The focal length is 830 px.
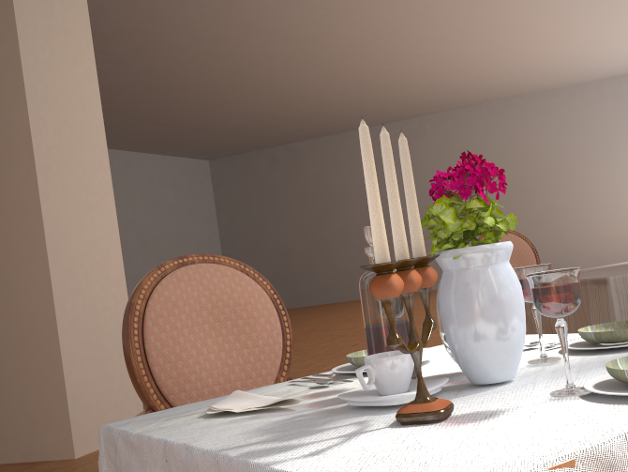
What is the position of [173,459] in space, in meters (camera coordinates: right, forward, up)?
(-0.16, 1.00, -0.26)

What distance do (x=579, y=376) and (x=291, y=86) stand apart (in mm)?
13546

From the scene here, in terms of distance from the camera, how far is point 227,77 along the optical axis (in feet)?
42.8

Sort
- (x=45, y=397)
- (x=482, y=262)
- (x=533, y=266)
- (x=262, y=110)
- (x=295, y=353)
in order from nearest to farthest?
1. (x=482, y=262)
2. (x=533, y=266)
3. (x=45, y=397)
4. (x=295, y=353)
5. (x=262, y=110)

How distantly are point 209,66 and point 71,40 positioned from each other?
7.04 metres

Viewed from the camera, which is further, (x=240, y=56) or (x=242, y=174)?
(x=242, y=174)

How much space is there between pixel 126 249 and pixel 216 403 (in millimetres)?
17127

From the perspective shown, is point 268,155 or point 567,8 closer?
point 567,8

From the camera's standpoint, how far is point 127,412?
17.2ft

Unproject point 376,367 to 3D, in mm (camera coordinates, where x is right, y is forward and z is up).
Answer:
(76, 1009, -160)

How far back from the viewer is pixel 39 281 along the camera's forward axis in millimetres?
4861

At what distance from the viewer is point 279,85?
14.1 metres

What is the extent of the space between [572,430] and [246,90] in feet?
44.9

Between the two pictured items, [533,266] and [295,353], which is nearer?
[533,266]

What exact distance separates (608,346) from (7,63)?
4.47m

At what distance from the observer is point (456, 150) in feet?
61.4

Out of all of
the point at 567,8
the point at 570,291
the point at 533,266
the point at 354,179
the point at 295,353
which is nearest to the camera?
the point at 570,291

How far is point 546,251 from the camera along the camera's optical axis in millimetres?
17923

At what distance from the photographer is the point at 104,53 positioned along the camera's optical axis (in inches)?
432

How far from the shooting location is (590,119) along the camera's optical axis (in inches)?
688

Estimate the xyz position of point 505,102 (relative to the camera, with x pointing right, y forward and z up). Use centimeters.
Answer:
(426, 1823, 296)

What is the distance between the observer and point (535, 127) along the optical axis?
17965mm

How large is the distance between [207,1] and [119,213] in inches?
362
